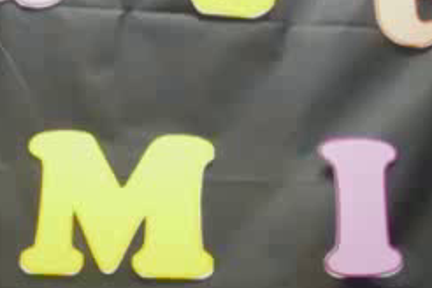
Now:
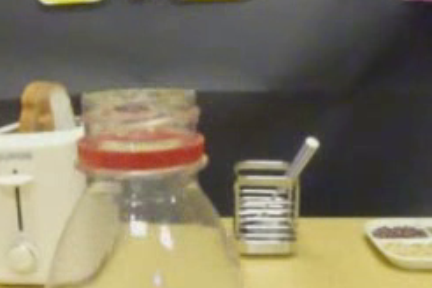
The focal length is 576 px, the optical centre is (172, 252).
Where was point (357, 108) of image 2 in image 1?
out of view
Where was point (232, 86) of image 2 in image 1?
out of view
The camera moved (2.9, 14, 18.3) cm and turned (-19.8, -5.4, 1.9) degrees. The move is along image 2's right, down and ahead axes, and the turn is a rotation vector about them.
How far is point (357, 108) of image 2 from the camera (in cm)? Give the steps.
Match in image 1: out of view, so can't triangulate
Estimated depth: about 82.1 cm
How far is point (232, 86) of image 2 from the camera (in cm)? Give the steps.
Match in image 1: out of view, so can't triangulate
Estimated depth: about 82.4 cm
